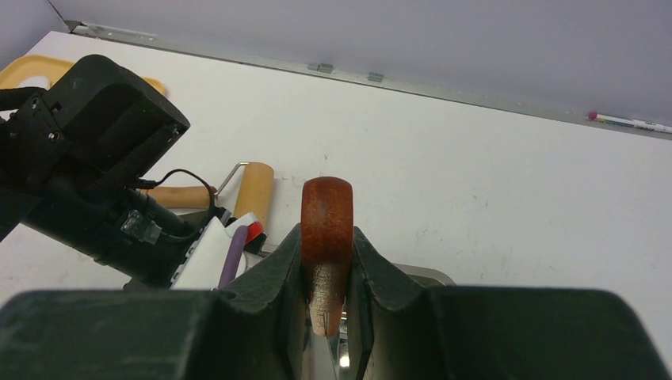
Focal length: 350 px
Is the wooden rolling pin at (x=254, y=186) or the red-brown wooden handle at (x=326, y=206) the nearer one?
the red-brown wooden handle

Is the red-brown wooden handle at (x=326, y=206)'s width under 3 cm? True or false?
true

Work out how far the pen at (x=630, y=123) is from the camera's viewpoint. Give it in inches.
approximately 20.3 in

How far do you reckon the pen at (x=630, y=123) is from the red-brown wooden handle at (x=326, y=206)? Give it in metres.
approximately 0.621 m

